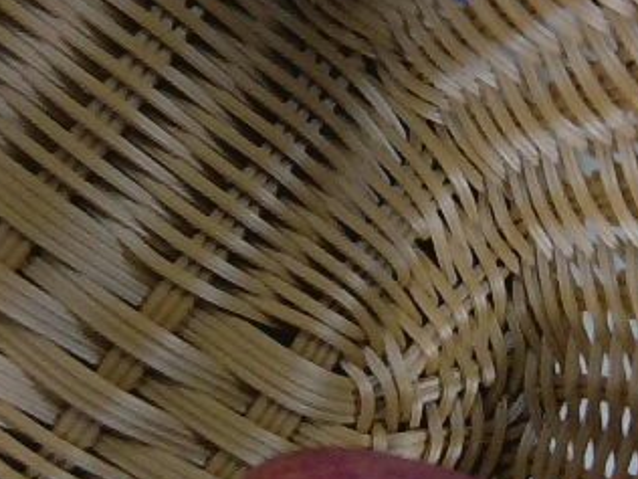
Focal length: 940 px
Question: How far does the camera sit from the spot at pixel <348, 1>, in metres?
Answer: 0.194 m

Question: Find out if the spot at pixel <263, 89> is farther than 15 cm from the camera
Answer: yes

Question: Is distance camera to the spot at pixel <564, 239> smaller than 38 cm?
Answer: yes

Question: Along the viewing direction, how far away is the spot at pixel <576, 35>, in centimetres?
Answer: 16.9 cm

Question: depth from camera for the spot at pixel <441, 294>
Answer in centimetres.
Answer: 21.3 cm

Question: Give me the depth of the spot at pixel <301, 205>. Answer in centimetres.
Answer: 20.8 cm

